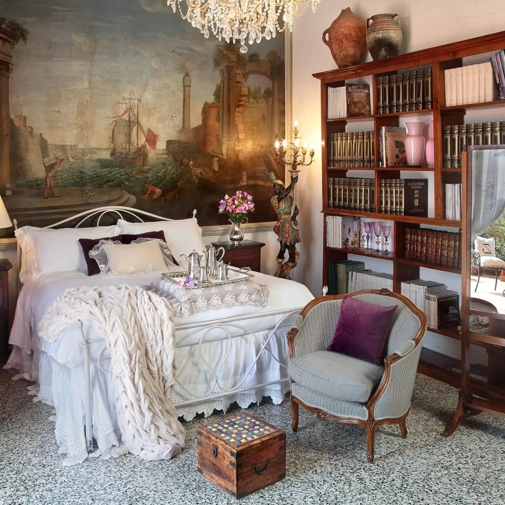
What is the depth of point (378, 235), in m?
6.129
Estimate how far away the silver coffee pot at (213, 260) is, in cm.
487.5
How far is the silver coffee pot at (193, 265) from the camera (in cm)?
467.6
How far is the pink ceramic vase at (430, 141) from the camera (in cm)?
532.4
